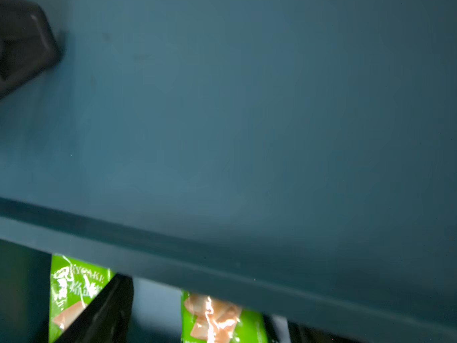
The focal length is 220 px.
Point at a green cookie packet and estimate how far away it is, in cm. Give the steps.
Position in the image: (223, 331)
Edge pixels: (182, 324), (265, 327)
Apparent size = √((265 − 182)² + (327 − 324)²) = 83 px
True size ≈ 4.0 cm
Depth = focal length × true size / apparent size = 220 × 4.0 / 83 = 10.6 cm
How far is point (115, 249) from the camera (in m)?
0.056
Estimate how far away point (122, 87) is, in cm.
6.3
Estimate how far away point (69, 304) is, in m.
0.126
